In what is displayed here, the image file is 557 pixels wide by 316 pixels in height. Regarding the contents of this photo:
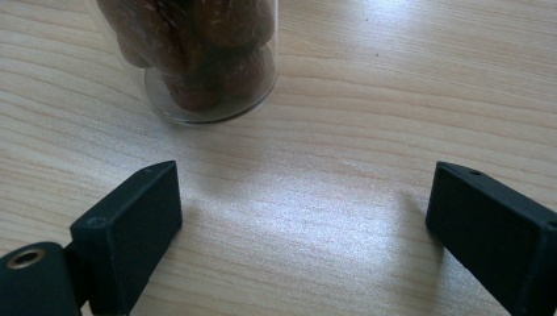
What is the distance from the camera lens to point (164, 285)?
0.299 feet

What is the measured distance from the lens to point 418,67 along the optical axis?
134mm

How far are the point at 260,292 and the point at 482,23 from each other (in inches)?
6.71

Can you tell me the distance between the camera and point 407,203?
0.339 ft

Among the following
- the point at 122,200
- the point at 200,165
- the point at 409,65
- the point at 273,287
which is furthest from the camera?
the point at 409,65

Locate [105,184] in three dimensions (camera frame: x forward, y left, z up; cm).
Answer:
(10.8, 6.5, -1.0)

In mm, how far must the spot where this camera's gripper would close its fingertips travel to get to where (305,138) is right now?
17

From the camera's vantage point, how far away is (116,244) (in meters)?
0.059

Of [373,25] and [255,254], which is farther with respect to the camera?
[373,25]

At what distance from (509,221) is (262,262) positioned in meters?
0.068

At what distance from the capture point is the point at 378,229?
99 millimetres

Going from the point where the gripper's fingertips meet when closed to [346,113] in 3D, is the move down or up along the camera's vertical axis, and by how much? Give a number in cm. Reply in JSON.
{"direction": "up", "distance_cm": 2.7}

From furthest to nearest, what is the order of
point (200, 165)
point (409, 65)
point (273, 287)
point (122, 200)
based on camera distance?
point (409, 65) > point (200, 165) > point (273, 287) > point (122, 200)

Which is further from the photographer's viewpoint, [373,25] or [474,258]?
[373,25]

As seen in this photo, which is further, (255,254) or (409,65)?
(409,65)

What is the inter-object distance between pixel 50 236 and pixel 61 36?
10.6 centimetres

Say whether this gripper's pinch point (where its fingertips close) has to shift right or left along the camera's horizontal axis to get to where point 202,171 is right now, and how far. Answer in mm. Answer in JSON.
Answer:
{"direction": "left", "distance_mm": 38}

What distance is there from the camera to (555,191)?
0.344 ft

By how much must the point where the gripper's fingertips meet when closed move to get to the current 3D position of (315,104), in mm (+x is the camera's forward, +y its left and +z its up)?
(12, -8, 32)

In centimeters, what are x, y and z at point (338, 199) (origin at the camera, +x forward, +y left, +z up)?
(10.4, -2.2, -1.5)

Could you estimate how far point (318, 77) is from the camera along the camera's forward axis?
0.431 feet

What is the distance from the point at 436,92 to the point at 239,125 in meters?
0.089

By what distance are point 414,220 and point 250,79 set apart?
0.263 ft

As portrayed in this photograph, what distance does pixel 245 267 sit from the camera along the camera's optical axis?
0.093 metres

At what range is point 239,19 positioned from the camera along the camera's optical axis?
0.293 feet

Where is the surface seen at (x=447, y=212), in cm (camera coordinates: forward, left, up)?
(8.0, -4.8, -1.5)
